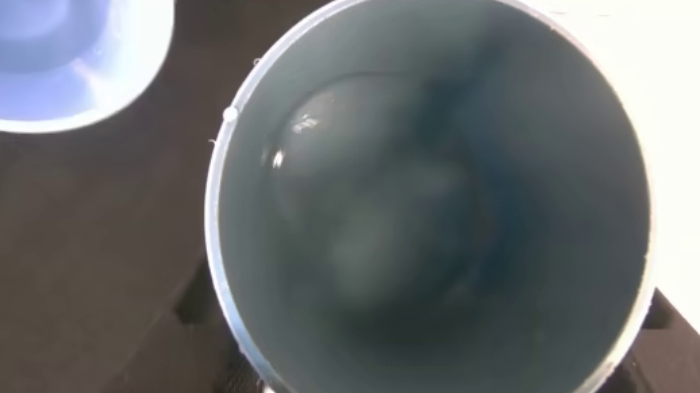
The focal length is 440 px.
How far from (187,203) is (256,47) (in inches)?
4.16

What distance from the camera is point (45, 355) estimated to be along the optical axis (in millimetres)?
264

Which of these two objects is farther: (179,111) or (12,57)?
(179,111)

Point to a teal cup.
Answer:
(431,211)

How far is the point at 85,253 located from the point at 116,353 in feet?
0.254

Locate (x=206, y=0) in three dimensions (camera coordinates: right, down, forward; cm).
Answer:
(-7.8, -10.7, 24.7)

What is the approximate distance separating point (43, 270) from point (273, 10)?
198 millimetres

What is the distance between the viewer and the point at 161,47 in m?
0.146

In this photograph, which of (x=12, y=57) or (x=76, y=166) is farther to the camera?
(x=76, y=166)

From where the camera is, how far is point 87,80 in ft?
0.539

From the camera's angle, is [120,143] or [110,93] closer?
[110,93]

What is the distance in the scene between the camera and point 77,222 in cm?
24.9

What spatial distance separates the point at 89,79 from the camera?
0.540ft

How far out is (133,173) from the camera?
10.11 inches

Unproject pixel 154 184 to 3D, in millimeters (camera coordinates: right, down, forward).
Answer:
(-115, -7, 266)

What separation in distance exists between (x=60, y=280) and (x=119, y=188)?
6.2 cm

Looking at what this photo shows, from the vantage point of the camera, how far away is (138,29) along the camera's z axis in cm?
15.5

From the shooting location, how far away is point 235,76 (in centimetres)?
27.2
